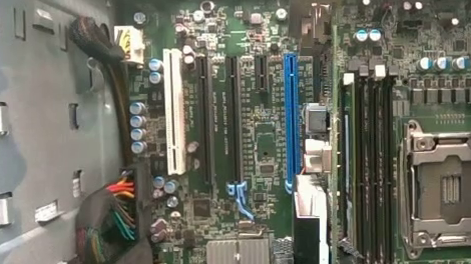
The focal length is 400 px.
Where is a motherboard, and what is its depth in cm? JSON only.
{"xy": [423, 80], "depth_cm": 28.5}
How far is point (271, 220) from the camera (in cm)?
28.7
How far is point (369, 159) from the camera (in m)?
0.284
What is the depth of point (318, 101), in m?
0.281
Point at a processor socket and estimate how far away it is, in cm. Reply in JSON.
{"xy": [450, 171], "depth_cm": 28.8}
